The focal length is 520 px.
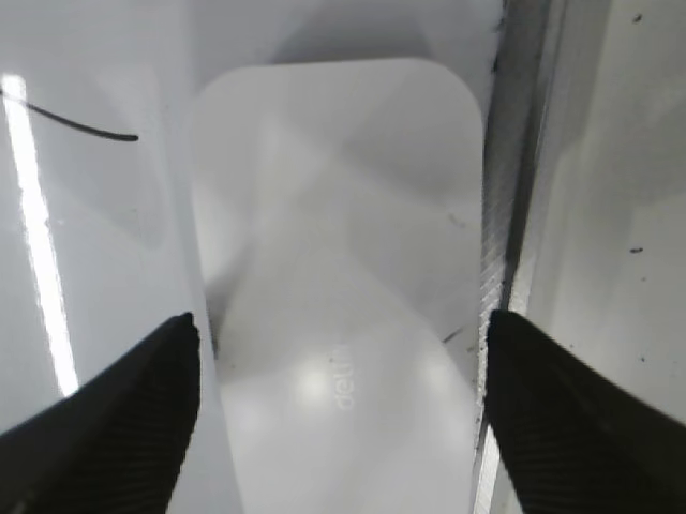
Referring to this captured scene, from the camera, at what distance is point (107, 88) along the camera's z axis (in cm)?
13.4

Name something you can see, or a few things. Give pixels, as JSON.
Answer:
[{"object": "eraser", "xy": [337, 269]}]

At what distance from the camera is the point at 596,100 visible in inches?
5.22

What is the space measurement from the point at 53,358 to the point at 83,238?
4.6 cm

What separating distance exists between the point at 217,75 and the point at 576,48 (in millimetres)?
88

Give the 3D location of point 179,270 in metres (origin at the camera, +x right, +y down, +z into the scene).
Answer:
(-0.048, 0.010, 0.154)

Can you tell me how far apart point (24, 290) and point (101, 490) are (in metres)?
0.109

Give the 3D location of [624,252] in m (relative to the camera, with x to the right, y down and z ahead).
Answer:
(0.079, 0.004, 0.149)

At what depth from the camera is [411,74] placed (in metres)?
0.095

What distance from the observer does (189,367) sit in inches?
4.32

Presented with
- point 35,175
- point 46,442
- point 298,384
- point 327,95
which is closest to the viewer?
point 46,442

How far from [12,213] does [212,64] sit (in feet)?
0.240

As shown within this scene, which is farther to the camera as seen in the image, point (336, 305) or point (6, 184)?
point (6, 184)

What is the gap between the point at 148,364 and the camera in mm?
92

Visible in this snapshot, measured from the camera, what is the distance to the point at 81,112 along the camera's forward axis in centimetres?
13.7

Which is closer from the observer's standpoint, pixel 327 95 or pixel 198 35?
pixel 327 95

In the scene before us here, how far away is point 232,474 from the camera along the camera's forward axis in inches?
7.37

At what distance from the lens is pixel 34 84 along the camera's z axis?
0.440ft
